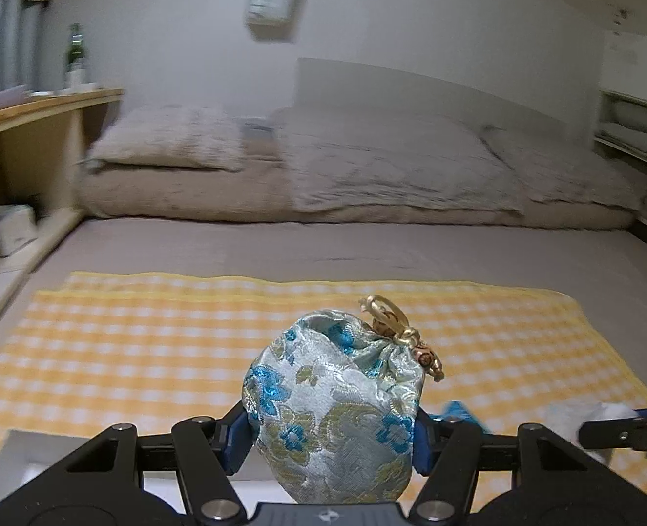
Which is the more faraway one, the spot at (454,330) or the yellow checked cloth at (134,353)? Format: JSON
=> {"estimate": "spot at (454,330)"}
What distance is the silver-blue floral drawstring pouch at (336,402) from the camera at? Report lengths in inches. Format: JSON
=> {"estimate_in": 4}
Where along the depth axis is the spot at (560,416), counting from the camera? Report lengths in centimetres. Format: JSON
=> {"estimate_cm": 35}
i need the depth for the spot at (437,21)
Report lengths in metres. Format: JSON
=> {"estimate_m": 1.03}
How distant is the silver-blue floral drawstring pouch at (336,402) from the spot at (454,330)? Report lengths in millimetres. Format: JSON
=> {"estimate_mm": 462}
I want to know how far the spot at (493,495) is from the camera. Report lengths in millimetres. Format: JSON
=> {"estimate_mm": 271}
